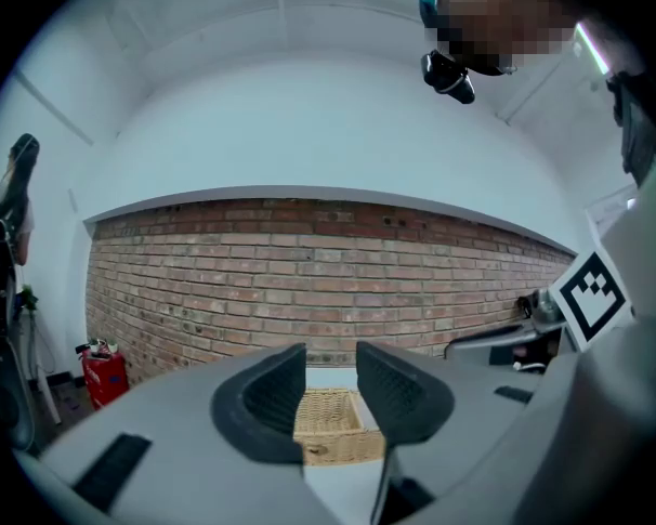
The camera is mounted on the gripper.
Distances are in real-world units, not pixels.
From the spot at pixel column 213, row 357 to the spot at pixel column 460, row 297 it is 1.15 metres.
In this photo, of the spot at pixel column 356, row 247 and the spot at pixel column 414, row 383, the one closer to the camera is the spot at pixel column 414, row 383.
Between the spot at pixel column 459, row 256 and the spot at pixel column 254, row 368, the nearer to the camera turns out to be the spot at pixel column 254, row 368.
